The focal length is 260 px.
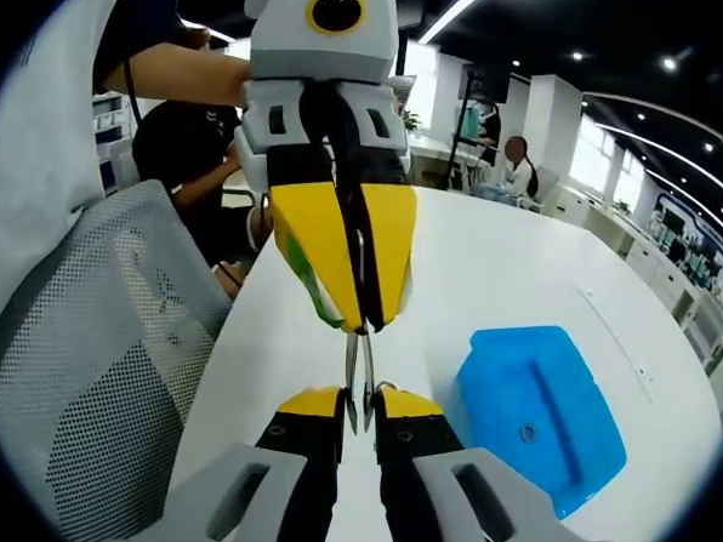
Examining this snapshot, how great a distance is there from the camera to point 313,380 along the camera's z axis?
195 mm

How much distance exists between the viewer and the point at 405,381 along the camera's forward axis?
20.4 cm

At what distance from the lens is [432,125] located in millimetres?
3663

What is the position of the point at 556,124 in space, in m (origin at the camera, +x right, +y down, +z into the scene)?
(2.989, -2.273, 2.590)

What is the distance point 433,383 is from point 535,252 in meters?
0.435

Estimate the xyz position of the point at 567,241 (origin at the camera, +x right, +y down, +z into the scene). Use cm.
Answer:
(62.0, -9.0, 58.7)

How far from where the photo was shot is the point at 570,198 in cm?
236.7

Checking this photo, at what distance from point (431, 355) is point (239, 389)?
0.175m

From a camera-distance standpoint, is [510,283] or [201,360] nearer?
[201,360]

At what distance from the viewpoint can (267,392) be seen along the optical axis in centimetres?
17.8

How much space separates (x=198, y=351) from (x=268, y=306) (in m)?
0.092

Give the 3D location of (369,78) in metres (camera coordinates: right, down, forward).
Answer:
(0.004, -0.107, 0.113)

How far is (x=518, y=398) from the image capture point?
0.186 m

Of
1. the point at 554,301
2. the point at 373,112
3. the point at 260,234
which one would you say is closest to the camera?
the point at 373,112

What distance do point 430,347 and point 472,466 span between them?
198mm

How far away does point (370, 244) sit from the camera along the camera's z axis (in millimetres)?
80

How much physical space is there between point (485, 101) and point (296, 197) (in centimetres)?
201.8

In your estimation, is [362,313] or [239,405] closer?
[362,313]

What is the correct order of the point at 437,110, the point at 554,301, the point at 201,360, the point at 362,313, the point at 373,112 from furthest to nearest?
the point at 437,110
the point at 554,301
the point at 201,360
the point at 373,112
the point at 362,313

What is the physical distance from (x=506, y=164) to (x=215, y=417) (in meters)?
2.572

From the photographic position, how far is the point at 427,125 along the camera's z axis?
3680mm

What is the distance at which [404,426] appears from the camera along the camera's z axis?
0.075 metres

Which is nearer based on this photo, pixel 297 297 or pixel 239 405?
pixel 239 405
